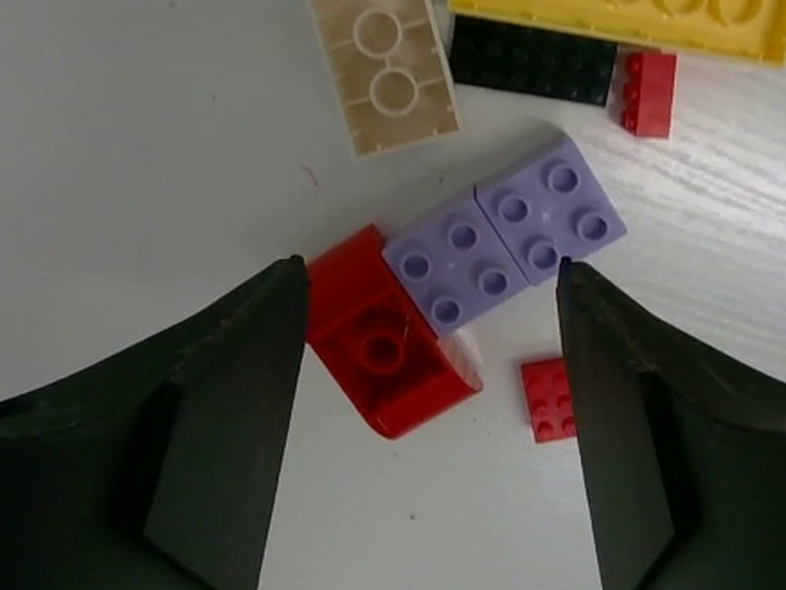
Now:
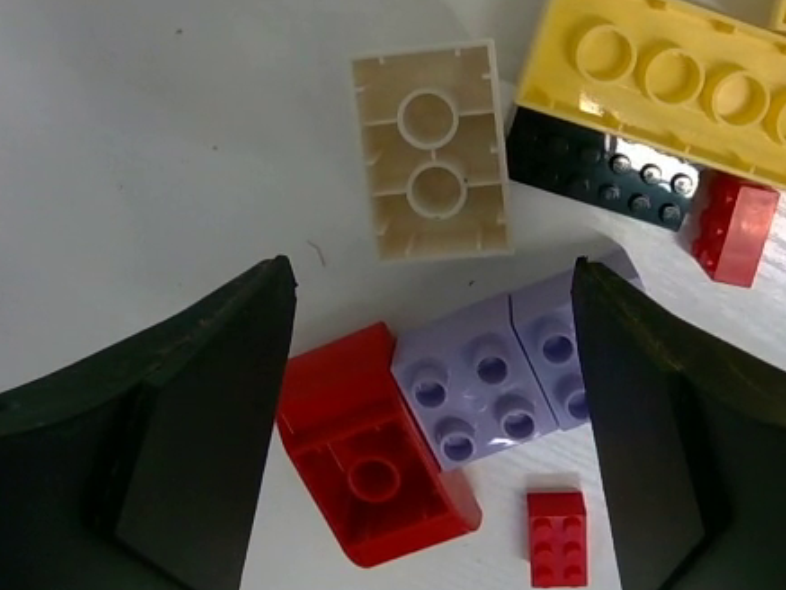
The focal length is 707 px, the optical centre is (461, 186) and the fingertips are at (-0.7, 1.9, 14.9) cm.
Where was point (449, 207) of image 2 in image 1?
[406, 104]
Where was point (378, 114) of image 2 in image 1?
[338, 36]
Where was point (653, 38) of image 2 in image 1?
out of view
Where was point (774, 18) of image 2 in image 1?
out of view
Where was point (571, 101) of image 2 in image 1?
[492, 4]
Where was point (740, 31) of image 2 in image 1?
out of view
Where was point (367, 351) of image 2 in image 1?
[362, 248]
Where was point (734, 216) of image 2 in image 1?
[644, 82]
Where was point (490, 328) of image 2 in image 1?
[458, 206]
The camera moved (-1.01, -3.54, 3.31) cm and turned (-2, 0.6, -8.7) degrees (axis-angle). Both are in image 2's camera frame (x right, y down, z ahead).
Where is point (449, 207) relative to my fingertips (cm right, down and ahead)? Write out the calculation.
Match in image 1: (406, 104)
Lens distortion: small
With the camera's turn undone = (406, 104) rotated by (2, -0.6, 8.7) degrees = (413, 71)
Disparity in y = 71 - 207 = -136 px
Pixels from centre = 71 - 186 = -115 px
Depth = (focal length * move down - pixels from centre * move ahead) / disparity = (707 * (-3.54) - (-115) * 3.31) / (-136) = (-2502.78 - (-380.65)) / (-136) = -2122.13 / (-136) = 15.6 cm
Right of the camera = (x - centre x) * depth / focal length = (449 - 461) * 15.6 / 707 = -0.3 cm
Down from the camera = (y - centre y) * depth / focal length = (207 - 186) * 15.6 / 707 = 0.5 cm
Offset = (right, down, depth) - fingertips = (-0.3, 0.5, 15.6) - (-0.7, 1.9, 14.9) = (0.4, -1.4, 0.7) cm
If I closed now, would that point be between the fingertips? maybe
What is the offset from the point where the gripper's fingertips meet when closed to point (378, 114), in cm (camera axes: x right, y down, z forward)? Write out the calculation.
Match in image 1: (338, 36)
Lens distortion: small
With the camera's turn undone = (338, 36) rotated by (2, -0.6, 8.7) degrees = (356, -8)
Disparity in y = -8 - 114 = -122 px
Pixels from centre = -8 - 186 = -194 px
Depth = (focal length * move down - pixels from centre * move ahead) / disparity = (707 * (-3.54) - (-194) * 3.31) / (-122) = (-2502.78 - (-642.14)) / (-122) = -1860.64 / (-122) = 15.3 cm
Right of the camera = (x - centre x) * depth / focal length = (378 - 461) * 15.3 / 707 = -1.8 cm
Down from the camera = (y - centre y) * depth / focal length = (114 - 186) * 15.3 / 707 = -1.6 cm
Offset = (right, down, depth) - fingertips = (-1.8, -1.6, 15.3) - (-0.7, 1.9, 14.9) = (-1.1, -3.5, 0.4) cm
If I closed now, would that point be between the fingertips? no
